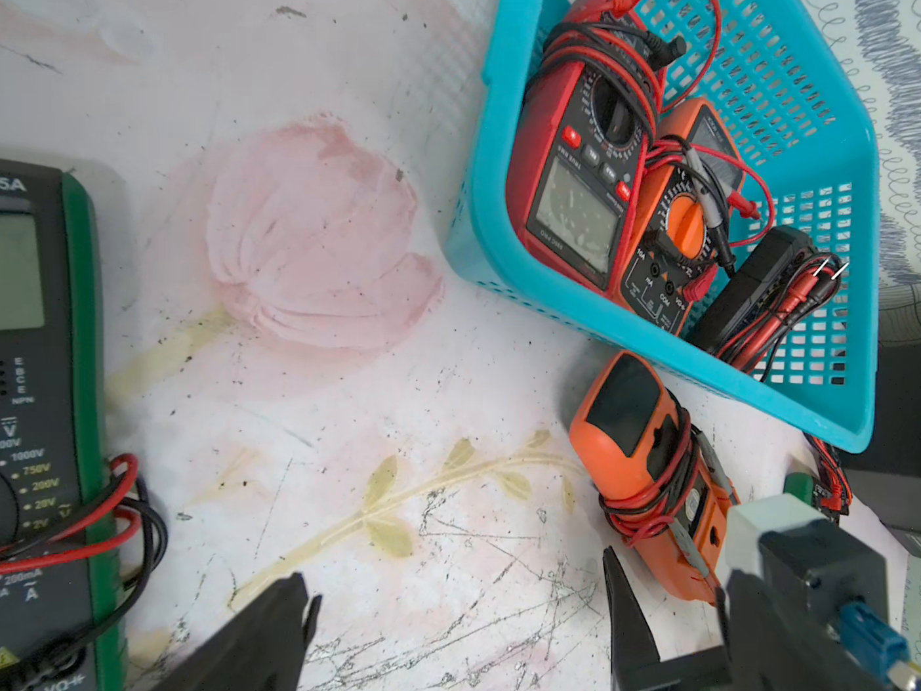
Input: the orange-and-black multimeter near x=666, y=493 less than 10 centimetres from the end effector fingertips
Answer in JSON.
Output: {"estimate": false}
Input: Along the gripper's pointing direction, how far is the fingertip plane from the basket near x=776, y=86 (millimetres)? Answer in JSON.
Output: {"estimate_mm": 330}
